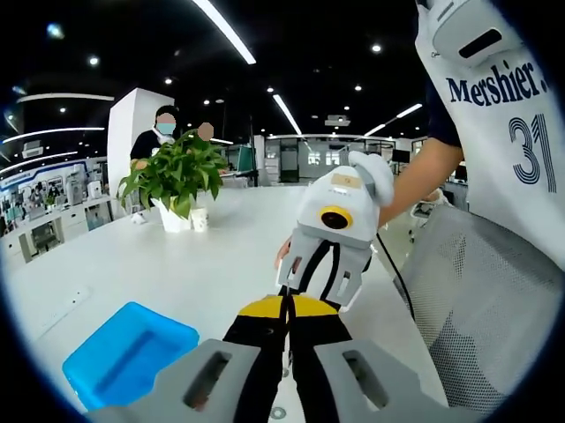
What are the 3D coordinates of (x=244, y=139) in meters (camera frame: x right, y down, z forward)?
(-0.433, -0.778, 1.843)

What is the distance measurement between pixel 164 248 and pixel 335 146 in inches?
208.07

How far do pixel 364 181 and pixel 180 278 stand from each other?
0.362 m

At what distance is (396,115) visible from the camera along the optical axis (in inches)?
152.57

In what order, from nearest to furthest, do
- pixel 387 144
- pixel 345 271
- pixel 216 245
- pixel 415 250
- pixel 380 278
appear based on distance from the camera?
pixel 345 271 → pixel 415 250 → pixel 380 278 → pixel 216 245 → pixel 387 144

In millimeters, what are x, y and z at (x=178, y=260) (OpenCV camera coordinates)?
(-257, 115, 385)

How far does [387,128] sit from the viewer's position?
4.555 metres

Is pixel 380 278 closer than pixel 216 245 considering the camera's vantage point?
Yes

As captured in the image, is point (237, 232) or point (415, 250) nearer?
point (415, 250)

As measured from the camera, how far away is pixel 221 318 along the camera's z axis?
22.5 centimetres

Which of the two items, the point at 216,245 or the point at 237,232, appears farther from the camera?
the point at 237,232

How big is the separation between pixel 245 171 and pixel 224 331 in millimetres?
1697

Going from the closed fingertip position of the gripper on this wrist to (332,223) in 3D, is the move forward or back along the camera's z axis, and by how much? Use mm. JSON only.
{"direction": "forward", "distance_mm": 36}

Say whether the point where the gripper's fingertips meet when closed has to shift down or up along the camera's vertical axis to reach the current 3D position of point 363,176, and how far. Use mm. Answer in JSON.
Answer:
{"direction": "up", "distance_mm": 90}

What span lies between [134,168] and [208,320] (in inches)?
22.20

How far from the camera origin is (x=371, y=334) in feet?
0.605

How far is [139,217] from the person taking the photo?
2.170ft

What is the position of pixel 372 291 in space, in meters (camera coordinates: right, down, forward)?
(0.148, 0.133, 0.272)

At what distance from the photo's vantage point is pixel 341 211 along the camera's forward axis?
0.459 feet

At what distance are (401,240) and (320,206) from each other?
9.009 ft

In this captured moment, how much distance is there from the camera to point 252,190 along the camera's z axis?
5.113 feet

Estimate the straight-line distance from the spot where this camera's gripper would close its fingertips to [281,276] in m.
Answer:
0.063

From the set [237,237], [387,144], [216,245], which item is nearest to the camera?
[216,245]

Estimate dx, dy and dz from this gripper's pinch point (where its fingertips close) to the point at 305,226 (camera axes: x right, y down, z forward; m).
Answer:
(0.016, -0.045, 0.065)

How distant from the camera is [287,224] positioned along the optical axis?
0.650 metres

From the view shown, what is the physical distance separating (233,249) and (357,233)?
365mm

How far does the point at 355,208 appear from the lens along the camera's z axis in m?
0.137
